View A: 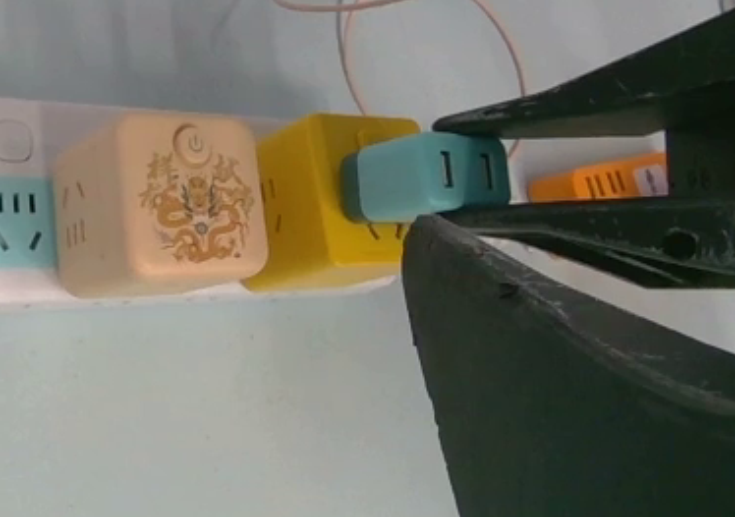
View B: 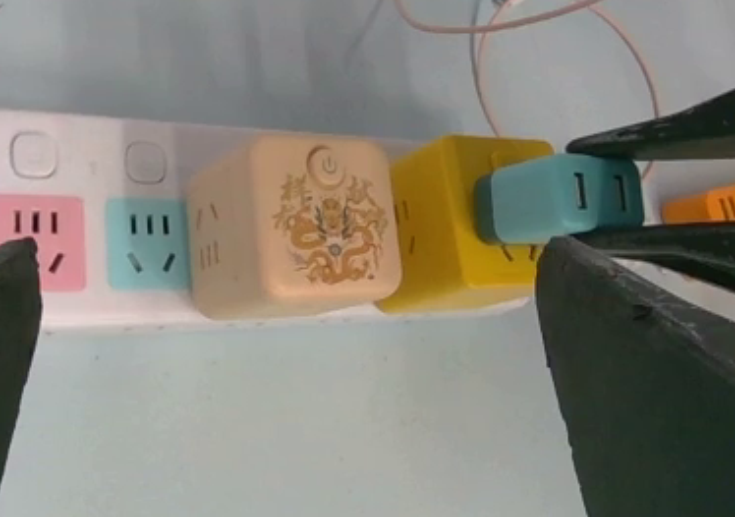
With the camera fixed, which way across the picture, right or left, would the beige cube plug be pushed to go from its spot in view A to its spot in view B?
Right
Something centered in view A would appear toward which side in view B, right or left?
Right
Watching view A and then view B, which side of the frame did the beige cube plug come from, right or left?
Left
